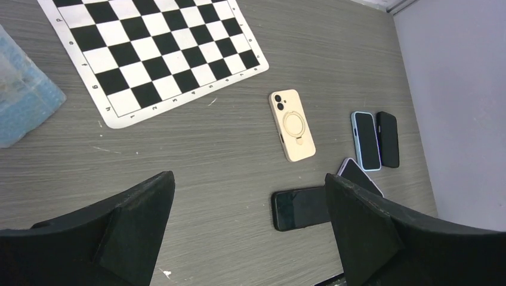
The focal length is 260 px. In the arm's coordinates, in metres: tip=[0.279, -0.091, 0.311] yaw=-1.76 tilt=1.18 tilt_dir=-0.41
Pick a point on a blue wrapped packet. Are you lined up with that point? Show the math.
Blue wrapped packet: at (24, 100)
Going straight down, the gripper lands at: (161, 198)
Offset right in the image: about -0.170 m
Offset up in the image: about 0.102 m
Image right, in the arm's axes = (cos(yaw), sin(yaw)) = (cos(-1.76), sin(-1.76)) = (-0.188, -0.982)
Image up, in the arm's axes = (-sin(yaw), cos(yaw)) = (0.982, -0.188)
Move = offset right * image right + offset up * image up = -0.170 * (-0.188, -0.982) + 0.102 * (0.982, -0.188) = (0.132, 0.148) m
New position = tip + move = (0.279, -0.091) + (0.132, 0.148) = (0.411, 0.057) m
Distance to move = sqrt(0.132^2 + 0.148^2) = 0.198 m
Lined up (within 0.02 m)? 0.198 >= 0.02, so no
